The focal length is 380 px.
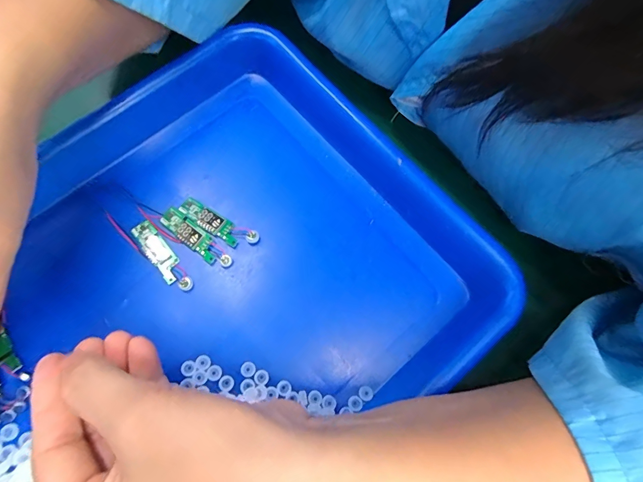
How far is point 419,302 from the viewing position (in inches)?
9.25

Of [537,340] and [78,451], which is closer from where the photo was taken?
[78,451]

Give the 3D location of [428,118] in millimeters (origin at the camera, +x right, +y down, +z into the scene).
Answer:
(62, -71, 225)

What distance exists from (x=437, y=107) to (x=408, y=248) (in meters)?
0.090

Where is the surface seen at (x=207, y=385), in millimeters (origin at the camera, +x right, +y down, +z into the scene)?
(-61, 78, 201)

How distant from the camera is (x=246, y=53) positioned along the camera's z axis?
253 mm

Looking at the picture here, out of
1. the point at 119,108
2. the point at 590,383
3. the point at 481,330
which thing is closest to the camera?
the point at 590,383

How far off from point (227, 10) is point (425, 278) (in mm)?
213

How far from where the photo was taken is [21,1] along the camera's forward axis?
165mm

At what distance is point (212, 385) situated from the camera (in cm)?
20.2

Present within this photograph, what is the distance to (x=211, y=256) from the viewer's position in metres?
0.223

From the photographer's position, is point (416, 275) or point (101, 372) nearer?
point (101, 372)

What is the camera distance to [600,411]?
14.7 cm

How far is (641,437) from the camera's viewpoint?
0.138 m

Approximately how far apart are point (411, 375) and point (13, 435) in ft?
0.688

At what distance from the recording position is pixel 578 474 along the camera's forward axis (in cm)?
13.4

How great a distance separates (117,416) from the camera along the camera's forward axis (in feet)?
0.380

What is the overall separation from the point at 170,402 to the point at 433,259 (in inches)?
6.97

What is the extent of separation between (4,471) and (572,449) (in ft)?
0.826

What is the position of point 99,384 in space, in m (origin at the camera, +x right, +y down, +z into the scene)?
(-0.075, 0.048, 0.125)

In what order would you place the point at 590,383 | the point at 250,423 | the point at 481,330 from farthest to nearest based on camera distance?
the point at 481,330 > the point at 590,383 > the point at 250,423
